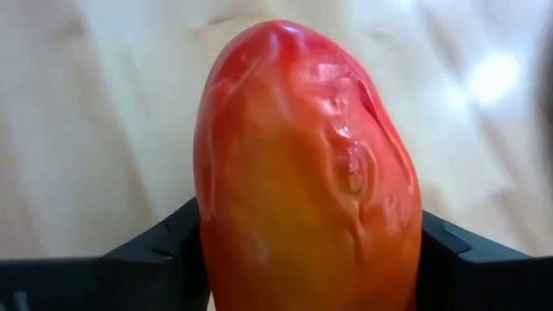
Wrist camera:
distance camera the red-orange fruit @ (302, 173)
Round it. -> Looks like 6 centimeters.
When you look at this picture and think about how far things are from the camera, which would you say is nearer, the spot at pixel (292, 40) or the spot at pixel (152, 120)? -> the spot at pixel (292, 40)
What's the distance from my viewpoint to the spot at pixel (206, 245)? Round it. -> Depth: 7 centimeters.
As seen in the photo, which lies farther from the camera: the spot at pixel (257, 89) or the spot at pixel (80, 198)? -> The spot at pixel (80, 198), by depth.
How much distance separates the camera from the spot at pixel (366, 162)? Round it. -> I'd estimate 6 centimeters.
